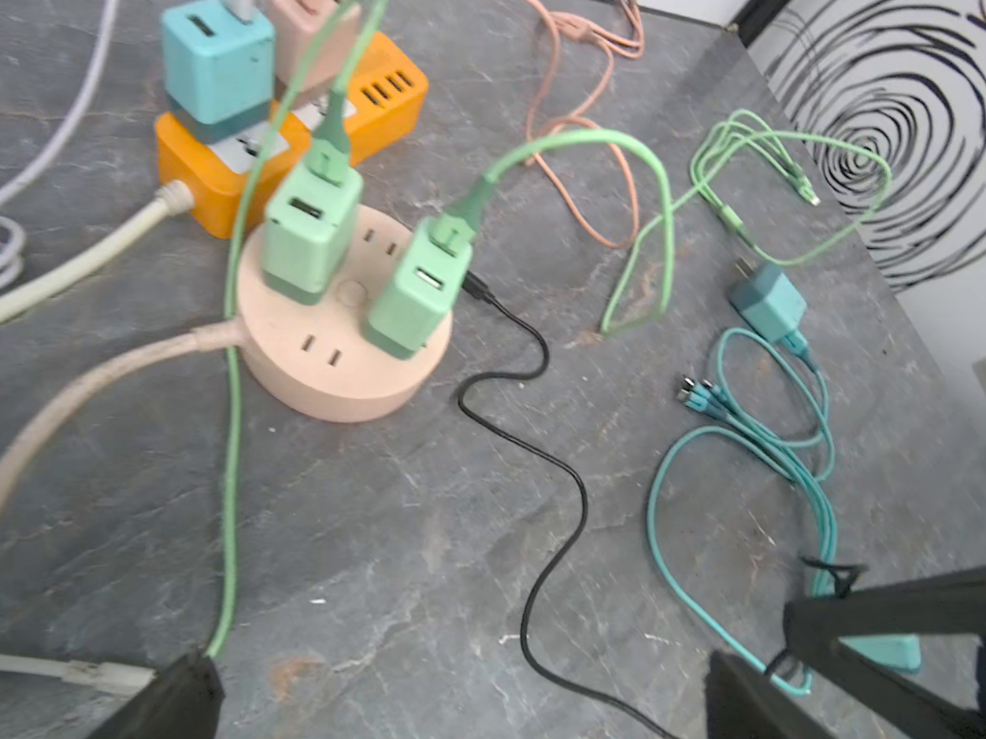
**Question:** Suppose a hand passes sideways just in front of the lens, blocking the teal charger at (766,303) later than the orange power strip at (382,101). From which side, right or left, did it enter?
**Answer:** Left.

**Question:** For the teal charger at (766,303) to have a larger x coordinate than the round pink socket hub at (334,378), which way must the x-axis increase across the image: left or right?
**Answer:** Right.

**Question:** If pixel rows were numbered from the bottom of the photo upward, which of the round pink socket hub at (334,378) or the orange power strip at (382,101) would sit on a higher-numbered row?
**Answer:** The orange power strip.

